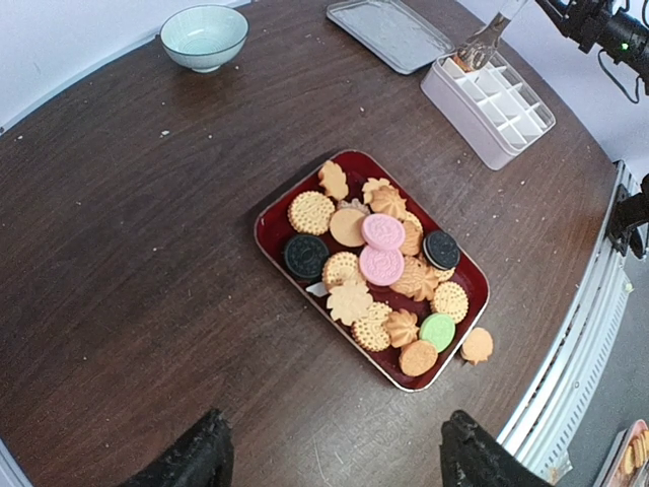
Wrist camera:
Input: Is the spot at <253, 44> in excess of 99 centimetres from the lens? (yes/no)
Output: no
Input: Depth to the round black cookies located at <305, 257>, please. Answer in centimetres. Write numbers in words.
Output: thirty-three centimetres
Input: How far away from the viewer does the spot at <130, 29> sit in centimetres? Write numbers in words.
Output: thirty-seven centimetres
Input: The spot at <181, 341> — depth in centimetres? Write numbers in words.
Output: twenty-nine centimetres
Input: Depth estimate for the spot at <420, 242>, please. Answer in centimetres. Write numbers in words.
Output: thirty-six centimetres
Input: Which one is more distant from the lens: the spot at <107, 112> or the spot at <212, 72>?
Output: the spot at <212, 72>
